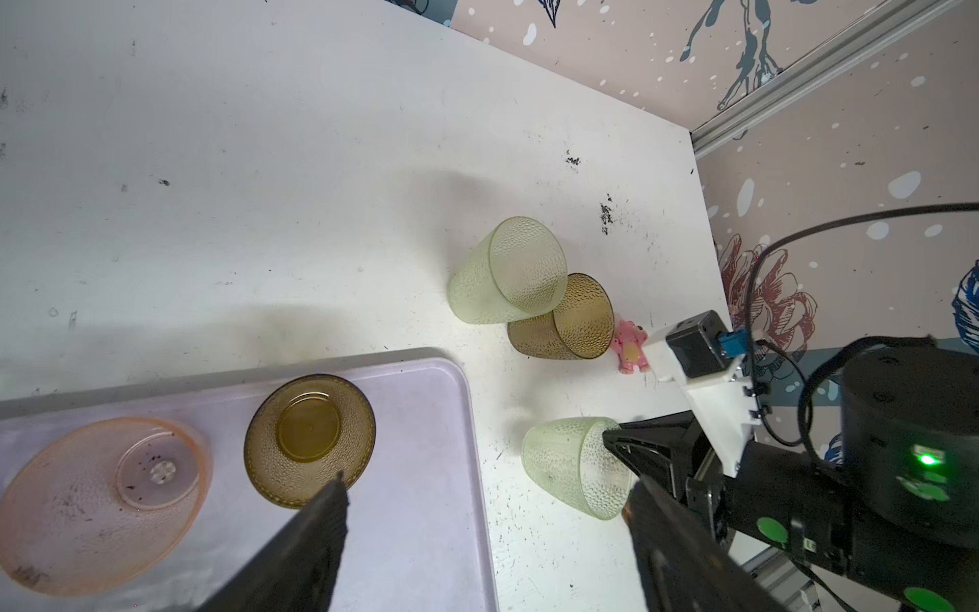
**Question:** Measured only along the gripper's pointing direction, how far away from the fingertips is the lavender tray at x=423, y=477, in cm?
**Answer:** approx. 15.2 centimeters

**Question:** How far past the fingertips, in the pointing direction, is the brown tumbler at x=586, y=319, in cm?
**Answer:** approx. 25.5 centimeters

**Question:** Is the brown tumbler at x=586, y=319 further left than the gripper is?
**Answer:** no

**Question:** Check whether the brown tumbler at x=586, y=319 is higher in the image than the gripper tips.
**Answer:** yes

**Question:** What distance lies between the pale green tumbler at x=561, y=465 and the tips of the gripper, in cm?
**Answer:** approx. 21.5 centimeters

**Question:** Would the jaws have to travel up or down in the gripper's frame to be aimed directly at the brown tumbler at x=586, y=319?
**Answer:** down

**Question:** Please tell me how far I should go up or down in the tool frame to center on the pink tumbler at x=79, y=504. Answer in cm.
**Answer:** 9.9 centimeters down

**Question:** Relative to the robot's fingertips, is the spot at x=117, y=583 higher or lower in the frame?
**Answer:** lower

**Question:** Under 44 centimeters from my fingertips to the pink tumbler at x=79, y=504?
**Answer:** yes

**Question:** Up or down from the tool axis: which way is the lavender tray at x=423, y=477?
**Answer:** down

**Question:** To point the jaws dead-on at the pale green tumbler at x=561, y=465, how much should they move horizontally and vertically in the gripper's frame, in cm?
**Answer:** 6.4 centimeters right, 15.5 centimeters down

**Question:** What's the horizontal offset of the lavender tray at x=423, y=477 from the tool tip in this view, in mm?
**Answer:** 55 millimeters left

